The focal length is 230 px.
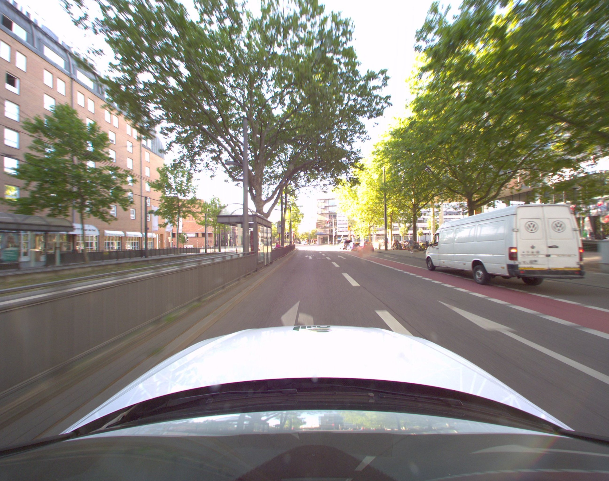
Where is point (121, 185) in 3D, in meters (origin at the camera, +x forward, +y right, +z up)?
(18.82, -15.48, 4.35)

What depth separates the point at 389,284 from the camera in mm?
8106

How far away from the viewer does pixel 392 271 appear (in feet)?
38.3

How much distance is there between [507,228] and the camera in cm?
692

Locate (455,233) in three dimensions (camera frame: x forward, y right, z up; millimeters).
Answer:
(9749, 6291, 224)

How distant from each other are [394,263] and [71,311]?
16083 mm

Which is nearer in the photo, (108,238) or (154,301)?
(154,301)

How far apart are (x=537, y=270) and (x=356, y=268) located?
25.0ft

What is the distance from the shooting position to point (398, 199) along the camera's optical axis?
1384 inches

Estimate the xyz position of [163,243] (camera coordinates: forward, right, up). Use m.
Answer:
(46.79, -29.79, -0.82)

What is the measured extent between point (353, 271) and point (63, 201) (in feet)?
67.1

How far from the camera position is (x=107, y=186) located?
668 inches

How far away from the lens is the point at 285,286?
785 centimetres

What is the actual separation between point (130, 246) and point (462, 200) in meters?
49.5

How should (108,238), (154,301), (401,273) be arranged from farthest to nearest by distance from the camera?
1. (108,238)
2. (401,273)
3. (154,301)

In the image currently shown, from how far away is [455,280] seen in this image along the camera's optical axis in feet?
28.8

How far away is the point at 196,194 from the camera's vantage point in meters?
30.4

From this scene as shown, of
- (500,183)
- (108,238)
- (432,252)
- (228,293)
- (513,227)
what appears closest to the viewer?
(228,293)

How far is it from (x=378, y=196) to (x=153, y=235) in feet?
138

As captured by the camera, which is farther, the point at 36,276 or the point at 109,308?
the point at 36,276

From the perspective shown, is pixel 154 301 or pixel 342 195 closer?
pixel 154 301

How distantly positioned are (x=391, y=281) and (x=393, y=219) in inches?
1707

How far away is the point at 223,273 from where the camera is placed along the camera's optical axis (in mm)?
6542
